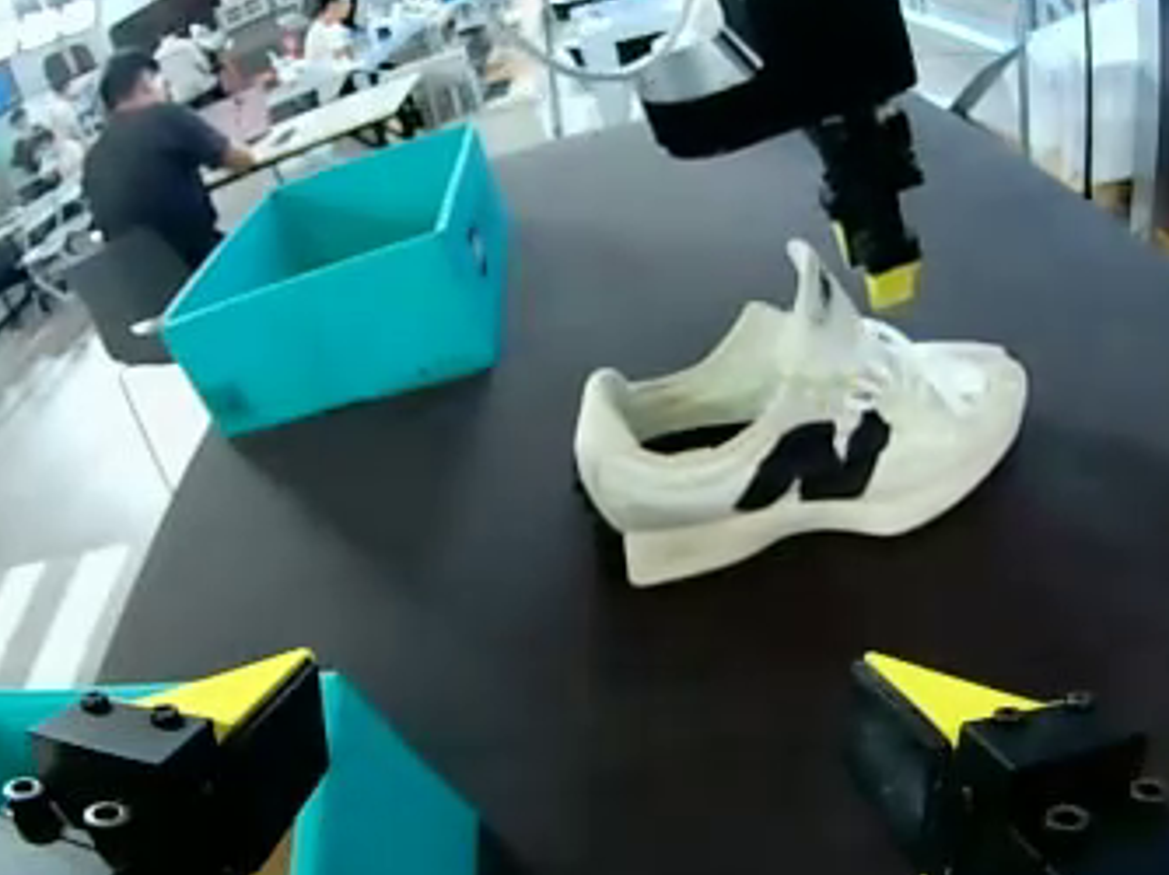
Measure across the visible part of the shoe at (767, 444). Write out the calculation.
True size ≈ 20.6 cm
Edge pixels: (625, 539), (919, 343)
Apparent size = sqrt((919 - 625)^2 + (539 - 343)^2) = 353 px
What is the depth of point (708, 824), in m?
0.30
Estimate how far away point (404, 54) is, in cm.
385.8
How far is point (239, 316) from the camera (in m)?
0.61
